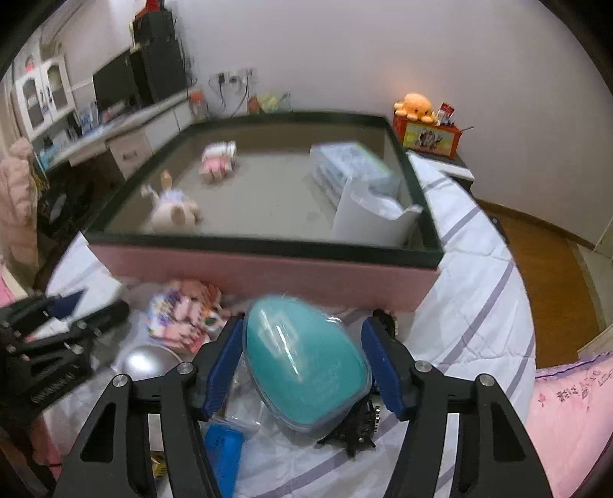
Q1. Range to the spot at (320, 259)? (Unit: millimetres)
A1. 120

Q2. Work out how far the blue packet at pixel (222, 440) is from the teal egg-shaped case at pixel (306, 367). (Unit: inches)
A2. 2.8

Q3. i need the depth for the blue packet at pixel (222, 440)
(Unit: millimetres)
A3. 96

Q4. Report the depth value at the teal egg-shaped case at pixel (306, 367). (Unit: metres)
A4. 0.090

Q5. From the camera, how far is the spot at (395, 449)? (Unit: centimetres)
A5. 9.2

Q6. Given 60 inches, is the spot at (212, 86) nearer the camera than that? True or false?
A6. true

